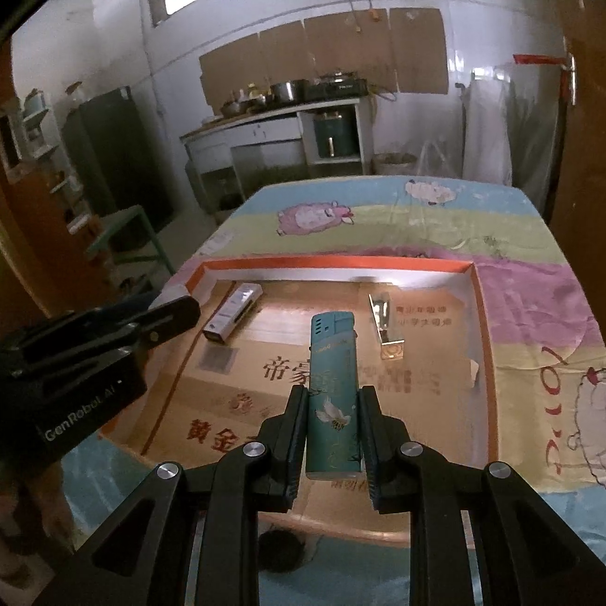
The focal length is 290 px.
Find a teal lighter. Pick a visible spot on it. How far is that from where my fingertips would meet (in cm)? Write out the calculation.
Where the fingertips would meet: at (338, 398), depth ≈ 12.9 cm
Teal lighter: at (334, 455), depth ≈ 10.3 cm
Forward = object depth − fingertip depth = 10.3 − 12.9 = -2.6 cm
Right of the fingertips ≈ -0.2 cm
Down from the fingertips ≈ 1.6 cm
Straight-line distance = √(forward² + right² + down²) = √((-2.6)² + (-0.2)² + 1.6²) = 3.1 cm
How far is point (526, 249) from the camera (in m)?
0.304
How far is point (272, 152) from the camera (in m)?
1.733
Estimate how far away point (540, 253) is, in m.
0.295
